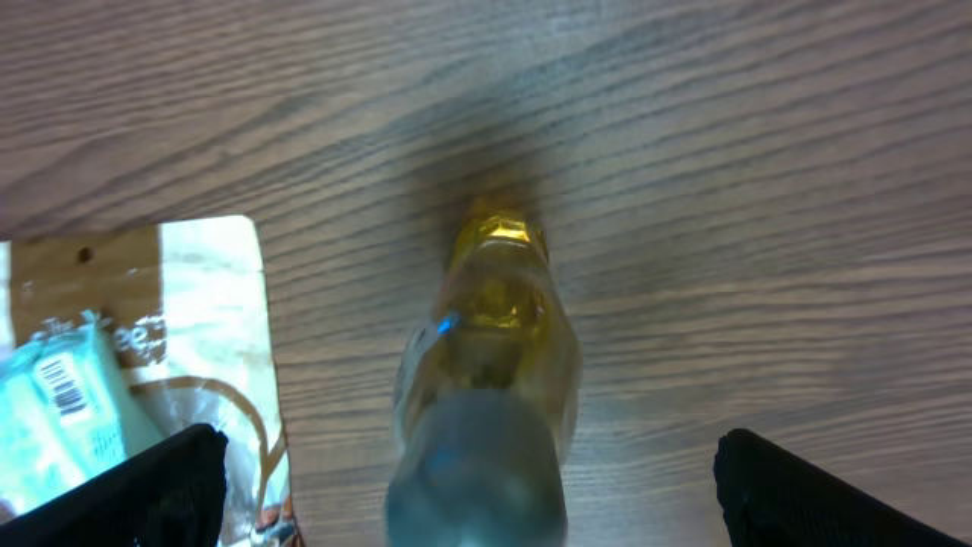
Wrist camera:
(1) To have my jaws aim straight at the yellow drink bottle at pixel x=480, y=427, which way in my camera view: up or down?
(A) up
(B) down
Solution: (A) up
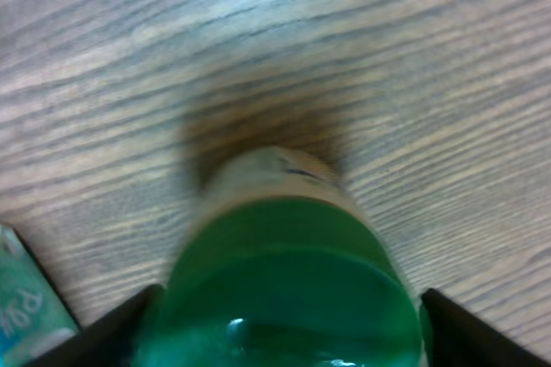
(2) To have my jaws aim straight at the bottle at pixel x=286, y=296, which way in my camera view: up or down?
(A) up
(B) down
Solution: (A) up
